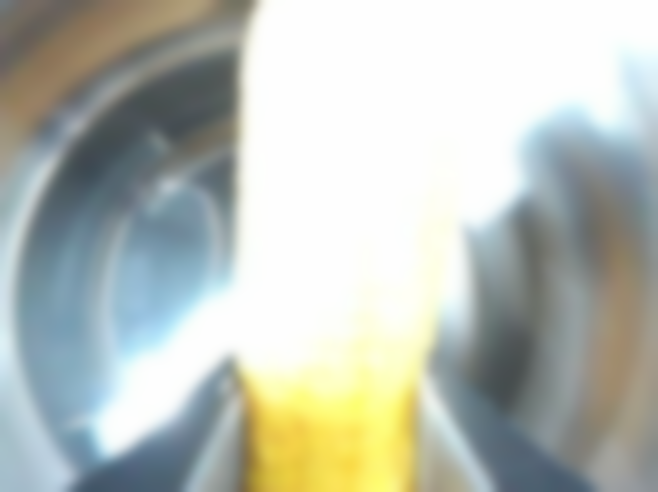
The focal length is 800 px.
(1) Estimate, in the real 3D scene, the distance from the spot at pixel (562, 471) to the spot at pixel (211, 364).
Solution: I get 20.1 centimetres.
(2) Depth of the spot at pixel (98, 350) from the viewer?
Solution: Roughly 28.1 centimetres from the viewpoint.
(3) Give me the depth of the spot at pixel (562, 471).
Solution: 9.7 centimetres or so.
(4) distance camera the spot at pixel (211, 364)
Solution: I'd say 28.5 centimetres.
